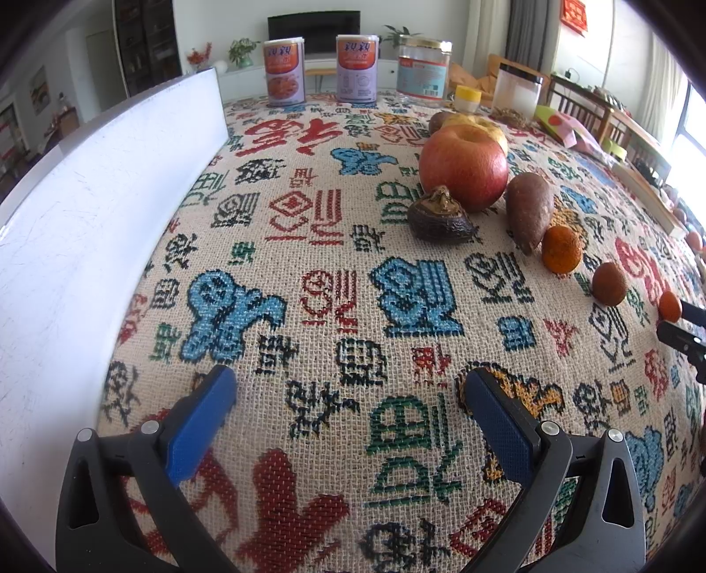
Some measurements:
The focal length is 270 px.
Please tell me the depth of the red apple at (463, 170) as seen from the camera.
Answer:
About 0.149 meters
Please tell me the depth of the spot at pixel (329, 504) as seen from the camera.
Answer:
About 0.080 meters
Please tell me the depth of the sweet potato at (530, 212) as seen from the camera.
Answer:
About 0.140 meters
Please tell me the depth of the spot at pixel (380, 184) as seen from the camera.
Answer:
About 0.201 meters
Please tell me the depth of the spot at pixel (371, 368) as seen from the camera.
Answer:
About 0.116 meters
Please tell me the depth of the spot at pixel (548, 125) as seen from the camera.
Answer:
About 0.342 meters
